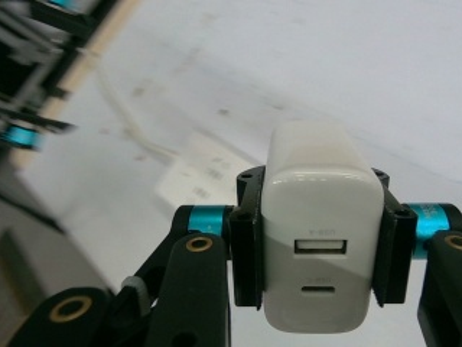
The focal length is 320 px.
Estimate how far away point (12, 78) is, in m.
1.577
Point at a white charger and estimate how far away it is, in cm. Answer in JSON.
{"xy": [322, 190], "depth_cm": 7.6}
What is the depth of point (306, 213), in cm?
7.8
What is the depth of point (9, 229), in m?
1.749
